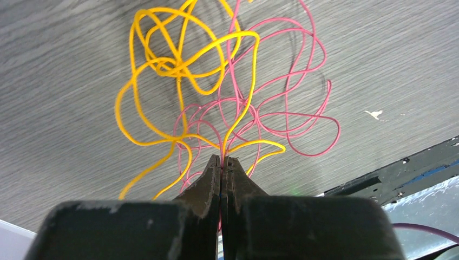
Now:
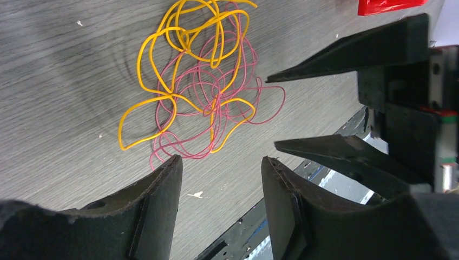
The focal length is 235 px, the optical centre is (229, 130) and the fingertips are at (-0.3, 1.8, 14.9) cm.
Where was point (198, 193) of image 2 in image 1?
[377, 113]
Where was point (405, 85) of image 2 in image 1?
out of view
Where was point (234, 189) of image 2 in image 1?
[418, 119]
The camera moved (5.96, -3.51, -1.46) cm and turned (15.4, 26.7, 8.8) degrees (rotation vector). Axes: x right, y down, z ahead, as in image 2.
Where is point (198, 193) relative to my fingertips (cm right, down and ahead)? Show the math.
Same point in image 1: (377, 113)
Lens distortion: small
Without the rotation = (377, 113) rotated by (-15.4, -26.7, -8.8) degrees = (253, 164)
Shift in x = 253 - 198 = 55 px
Pixels from centre = 253 - 229 = 24 px
Depth = (focal length · move right - pixels from centre · move ahead) / shift = (235 · 5.96 - 24 · (-1.46)) / 55 = (1400.6 - (-35.04)) / 55 = 1435.64 / 55 = 26.1 cm
Right of the camera = (x - centre x) · depth / focal length = (198 - 229) · 26.1 / 235 = -3.4 cm
Down from the camera = (y - centre y) · depth / focal length = (193 - 130) · 26.1 / 235 = 7.0 cm
From the fingertips = (right, down, depth) - fingertips = (-3.4, 7.0, 26.1) - (-0.3, 1.8, 14.9) = (-3.1, 5.2, 11.2) cm
Would the fingertips close on that exact spot? no
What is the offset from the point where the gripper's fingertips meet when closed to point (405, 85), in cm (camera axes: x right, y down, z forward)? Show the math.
Same point in image 1: out of view, so can't triangulate
Depth ≈ 15.9 cm
Right of the camera ≈ 12.1 cm
Down from the camera ≈ -3.1 cm
From the fingertips = (right, down, depth) - fingertips = (12.1, -3.1, 15.9) - (-0.3, 1.8, 14.9) = (12.4, -4.9, 1.0) cm
Would the fingertips close on that exact spot? no
